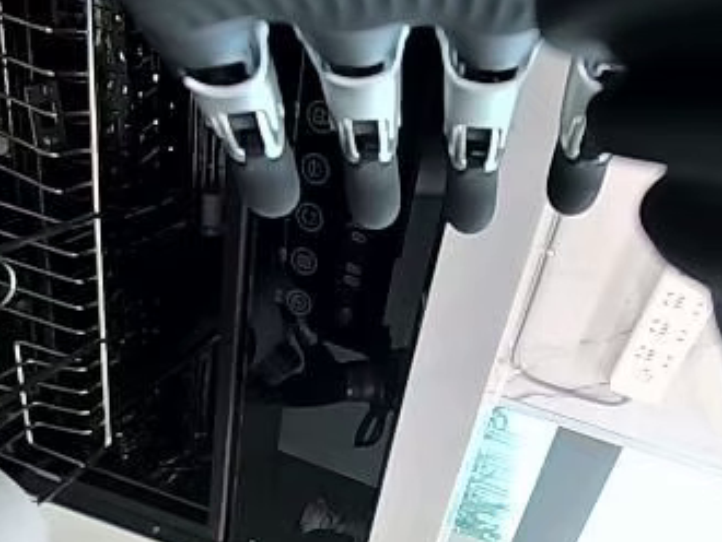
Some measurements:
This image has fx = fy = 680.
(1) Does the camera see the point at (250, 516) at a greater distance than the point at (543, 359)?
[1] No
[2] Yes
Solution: [1]
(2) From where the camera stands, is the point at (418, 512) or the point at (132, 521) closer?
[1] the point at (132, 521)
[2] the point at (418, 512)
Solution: [2]
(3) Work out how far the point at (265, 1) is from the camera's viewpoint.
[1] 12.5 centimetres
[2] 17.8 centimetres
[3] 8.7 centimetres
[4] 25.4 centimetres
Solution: [3]
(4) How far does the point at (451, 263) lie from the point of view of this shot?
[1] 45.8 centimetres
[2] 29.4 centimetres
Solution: [2]
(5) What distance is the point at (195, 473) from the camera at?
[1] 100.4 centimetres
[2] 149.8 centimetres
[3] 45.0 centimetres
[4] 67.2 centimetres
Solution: [3]
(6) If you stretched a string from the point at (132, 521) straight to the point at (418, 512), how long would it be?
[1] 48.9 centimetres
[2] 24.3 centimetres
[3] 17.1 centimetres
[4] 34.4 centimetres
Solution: [2]
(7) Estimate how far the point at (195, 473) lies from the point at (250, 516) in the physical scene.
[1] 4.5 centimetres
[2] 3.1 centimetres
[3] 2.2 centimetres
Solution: [1]
